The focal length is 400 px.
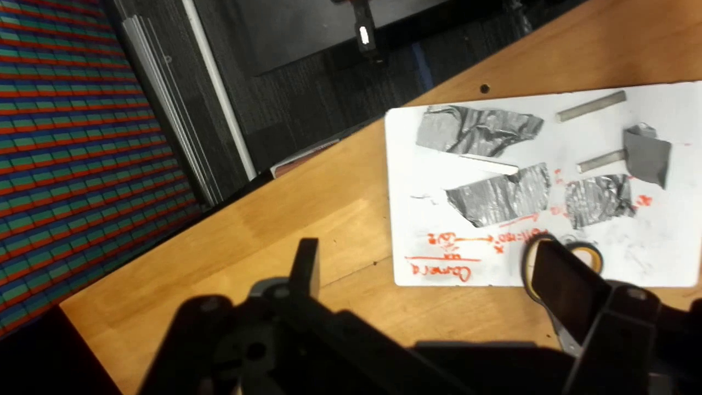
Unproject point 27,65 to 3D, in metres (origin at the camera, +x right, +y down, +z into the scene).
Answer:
(-0.741, -0.307, 0.918)

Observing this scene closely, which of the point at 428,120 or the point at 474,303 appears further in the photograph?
the point at 474,303

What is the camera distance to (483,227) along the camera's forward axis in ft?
1.404

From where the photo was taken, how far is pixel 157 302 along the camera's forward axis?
553 millimetres

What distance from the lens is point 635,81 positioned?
37.1cm

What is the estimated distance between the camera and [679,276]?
1.304ft

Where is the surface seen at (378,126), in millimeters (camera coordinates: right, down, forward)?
(27, -79, 431)

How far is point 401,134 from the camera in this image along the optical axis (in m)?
0.422

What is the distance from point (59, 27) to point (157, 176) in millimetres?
447

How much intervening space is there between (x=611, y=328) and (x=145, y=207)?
4.000 feet

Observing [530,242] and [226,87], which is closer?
[530,242]

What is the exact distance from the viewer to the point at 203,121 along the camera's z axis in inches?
56.40

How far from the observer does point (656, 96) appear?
36.8 cm

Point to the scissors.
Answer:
(570, 344)

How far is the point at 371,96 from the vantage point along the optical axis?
128.6 cm

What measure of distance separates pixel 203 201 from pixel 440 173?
3.748ft

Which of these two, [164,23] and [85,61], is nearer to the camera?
[85,61]

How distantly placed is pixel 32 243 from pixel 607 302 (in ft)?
3.330
